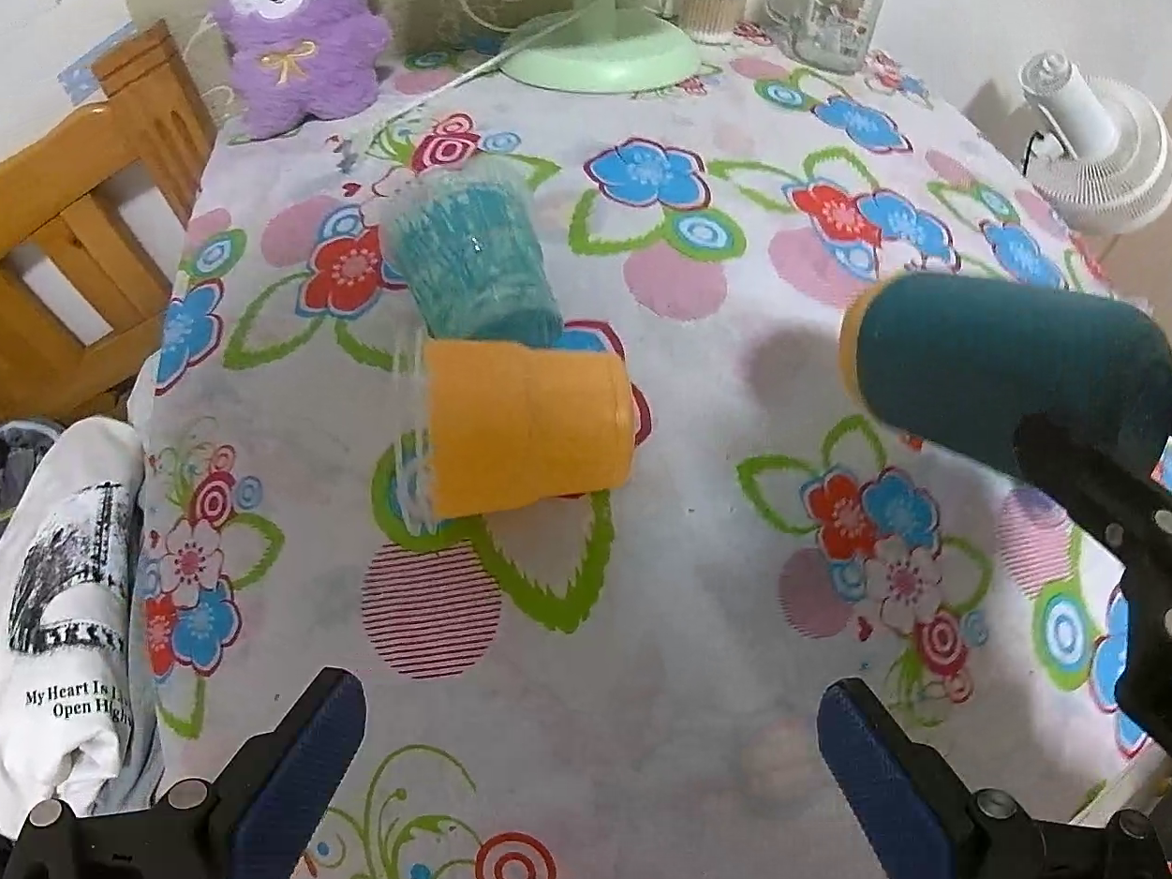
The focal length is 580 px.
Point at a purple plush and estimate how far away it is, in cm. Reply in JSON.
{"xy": [282, 76], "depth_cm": 30.4}
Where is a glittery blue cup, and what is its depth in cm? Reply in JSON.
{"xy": [459, 232], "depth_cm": 21.5}
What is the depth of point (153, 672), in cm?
20.6
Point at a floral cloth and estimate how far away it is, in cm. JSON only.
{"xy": [589, 837], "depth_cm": 18.9}
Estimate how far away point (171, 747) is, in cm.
19.3
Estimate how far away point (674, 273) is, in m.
0.284
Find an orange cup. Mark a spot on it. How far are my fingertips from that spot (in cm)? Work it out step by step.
Where the fingertips would meet: at (586, 660), depth ≈ 13.1 cm
Orange cup: at (522, 427), depth ≈ 18.6 cm
Ahead = object depth - fingertip depth = 18.6 - 13.1 = 5.5 cm
Right of the fingertips ≈ -2.1 cm
Down from the fingertips ≈ -6.2 cm
Straight-line distance = √(ahead² + right² + down²) = √(5.5² + (-2.1)² + (-6.2)²) = 8.5 cm
